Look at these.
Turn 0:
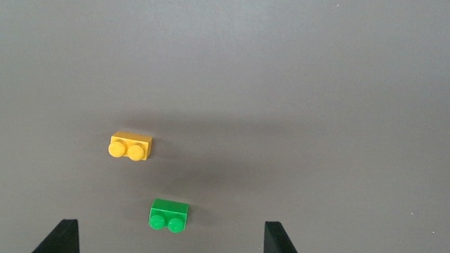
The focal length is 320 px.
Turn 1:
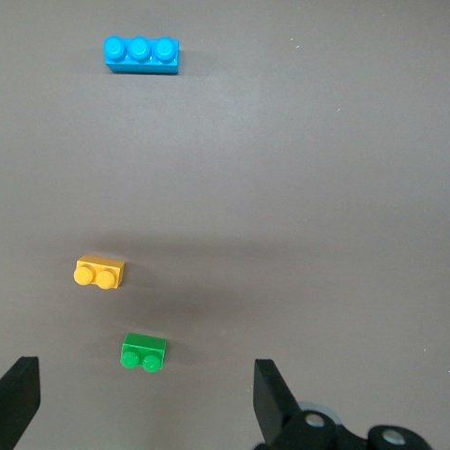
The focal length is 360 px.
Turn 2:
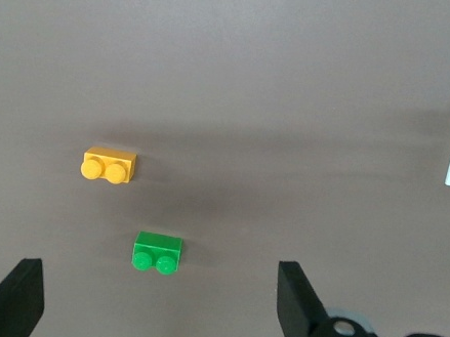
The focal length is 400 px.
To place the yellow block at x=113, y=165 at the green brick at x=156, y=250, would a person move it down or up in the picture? Down
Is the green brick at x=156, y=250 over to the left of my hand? Yes
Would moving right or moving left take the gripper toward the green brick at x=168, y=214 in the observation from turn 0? Left
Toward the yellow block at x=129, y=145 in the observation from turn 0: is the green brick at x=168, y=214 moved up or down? Up
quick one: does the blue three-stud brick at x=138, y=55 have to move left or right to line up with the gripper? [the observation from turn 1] Right
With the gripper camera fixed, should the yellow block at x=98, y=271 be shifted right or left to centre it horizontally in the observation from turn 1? Right
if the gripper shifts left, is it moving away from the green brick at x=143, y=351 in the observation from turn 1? No
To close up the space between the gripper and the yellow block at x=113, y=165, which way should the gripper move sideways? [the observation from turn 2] Left
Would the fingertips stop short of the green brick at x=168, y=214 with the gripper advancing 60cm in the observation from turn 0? No
